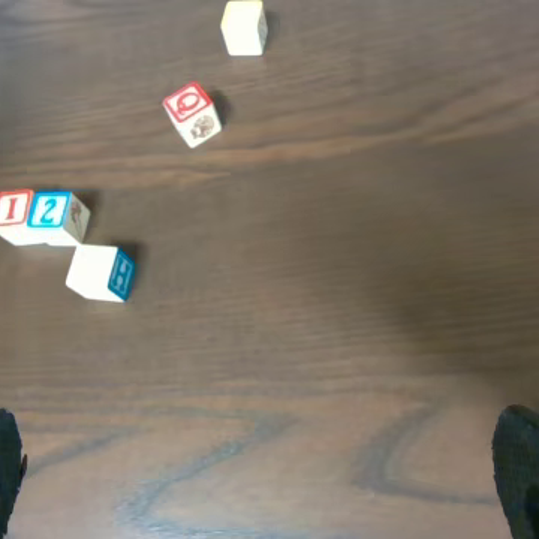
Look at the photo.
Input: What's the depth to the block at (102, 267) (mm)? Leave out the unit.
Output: 319
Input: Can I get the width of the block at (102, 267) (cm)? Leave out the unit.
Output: 4.1
